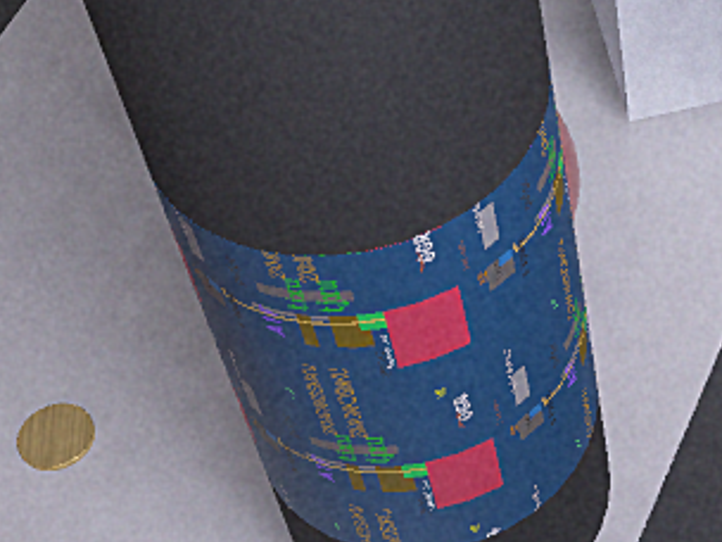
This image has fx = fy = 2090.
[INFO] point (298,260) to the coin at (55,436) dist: 8 inches.
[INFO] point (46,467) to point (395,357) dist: 7 inches.
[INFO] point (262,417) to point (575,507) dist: 4 inches.
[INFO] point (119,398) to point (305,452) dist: 5 inches.
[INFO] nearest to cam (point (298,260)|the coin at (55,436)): Point (298,260).
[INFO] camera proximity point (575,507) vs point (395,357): Point (395,357).
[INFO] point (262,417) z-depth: 19 inches.
